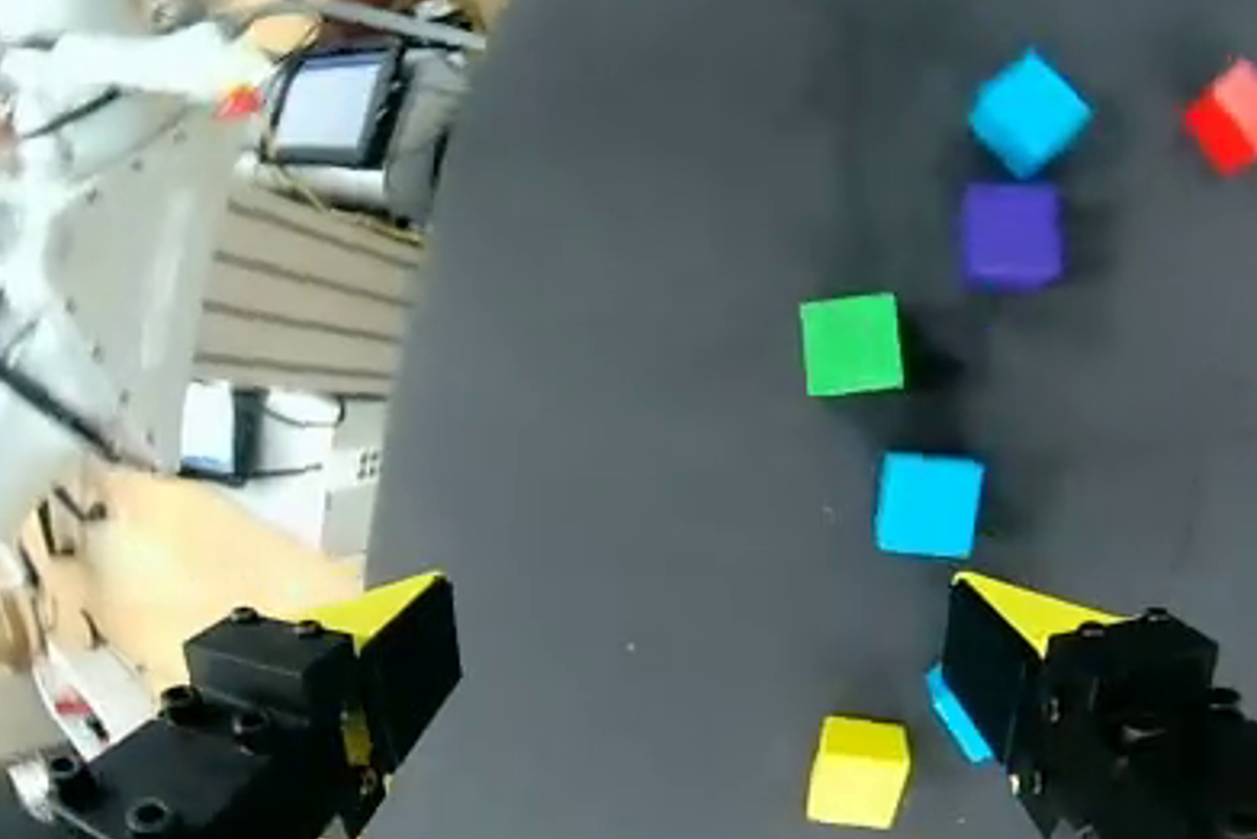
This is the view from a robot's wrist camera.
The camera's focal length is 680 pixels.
Query: If the image centre were the origin and the x-axis pointed left, would the green cube located at (850,335)'s x value be positive or negative?
Result: negative
Query: Swiping on a touchscreen showing this image from the small light blue cube located at (1030,114) straight over to the red cube located at (1236,120), would the swipe go right or left?
Result: right
Query: In a horizontally flipped copy of this image, which side of the red cube located at (1236,120) would the green cube located at (850,335) be on, left or right?
Result: right
Query: Turning the photo upside down by spinning it 180 degrees, on which side would the purple cube located at (1007,216) appear, left or right?
Result: left
